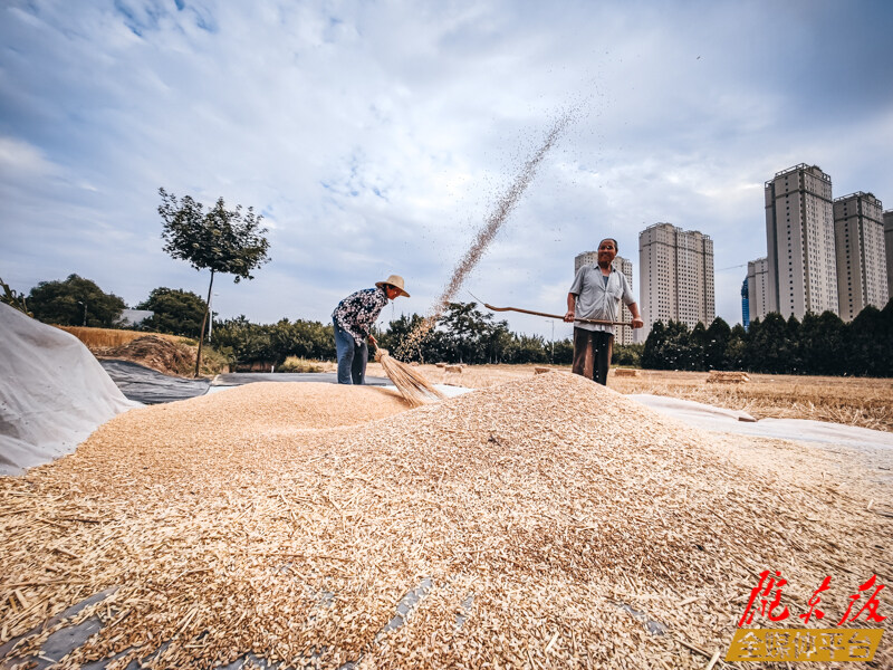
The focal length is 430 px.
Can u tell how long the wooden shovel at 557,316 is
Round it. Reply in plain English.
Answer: Around 5 ft, longest side.
